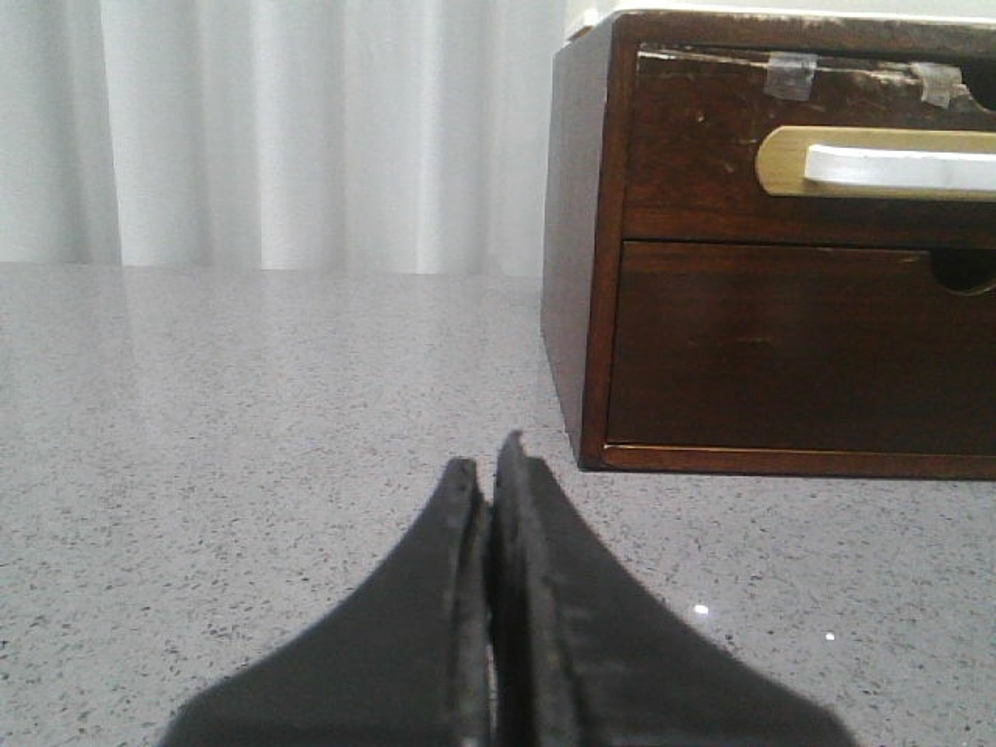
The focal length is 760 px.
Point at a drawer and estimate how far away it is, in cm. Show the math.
Location: (786, 349)
Edge pixels: (801, 450), (804, 246)
Apparent size = √((804 - 801)² + (450 - 246)²) = 204 px
Actual size ≈ 10.0 cm
Depth = focal length × actual size / apparent size = 760 × 10.0 / 204 = 37.3 cm
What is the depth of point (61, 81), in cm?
72.6
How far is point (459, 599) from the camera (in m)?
0.074
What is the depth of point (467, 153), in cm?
75.6
